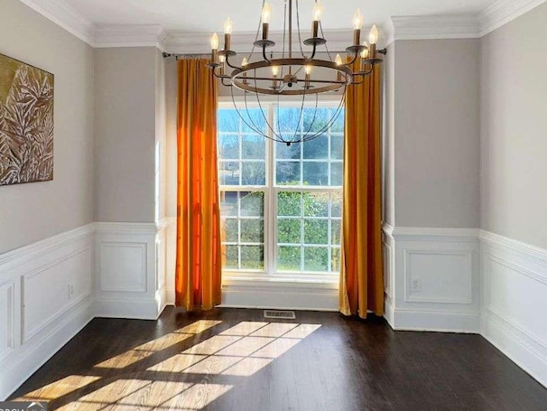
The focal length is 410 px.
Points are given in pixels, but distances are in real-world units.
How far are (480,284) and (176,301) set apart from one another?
9.26 feet

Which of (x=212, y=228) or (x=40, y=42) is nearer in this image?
(x=40, y=42)

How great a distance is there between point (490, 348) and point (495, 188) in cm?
129

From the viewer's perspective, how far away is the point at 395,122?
356 centimetres

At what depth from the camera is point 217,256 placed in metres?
4.02

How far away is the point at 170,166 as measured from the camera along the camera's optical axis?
409 centimetres

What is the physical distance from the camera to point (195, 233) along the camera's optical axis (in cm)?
398

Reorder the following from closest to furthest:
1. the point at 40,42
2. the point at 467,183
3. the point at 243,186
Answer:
1. the point at 40,42
2. the point at 467,183
3. the point at 243,186

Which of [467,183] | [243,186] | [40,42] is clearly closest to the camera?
[40,42]

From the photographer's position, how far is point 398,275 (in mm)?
3635

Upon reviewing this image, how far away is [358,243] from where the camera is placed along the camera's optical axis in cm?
381

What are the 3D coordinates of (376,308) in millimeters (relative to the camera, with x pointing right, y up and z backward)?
(989, -985, -3888)

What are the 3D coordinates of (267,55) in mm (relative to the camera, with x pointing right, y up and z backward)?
(-58, 1465, -3970)

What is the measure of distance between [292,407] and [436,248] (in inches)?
76.7

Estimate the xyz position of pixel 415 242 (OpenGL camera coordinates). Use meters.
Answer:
(1.26, -0.33, -3.60)

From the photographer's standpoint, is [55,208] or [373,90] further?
[373,90]

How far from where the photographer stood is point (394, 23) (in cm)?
349

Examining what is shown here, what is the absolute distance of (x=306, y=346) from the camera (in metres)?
3.24

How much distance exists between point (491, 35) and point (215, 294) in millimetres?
3369

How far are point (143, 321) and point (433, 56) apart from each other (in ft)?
11.6

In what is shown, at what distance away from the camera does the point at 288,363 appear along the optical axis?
296cm

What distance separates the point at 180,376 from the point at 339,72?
2.20 metres

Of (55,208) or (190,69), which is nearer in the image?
(55,208)
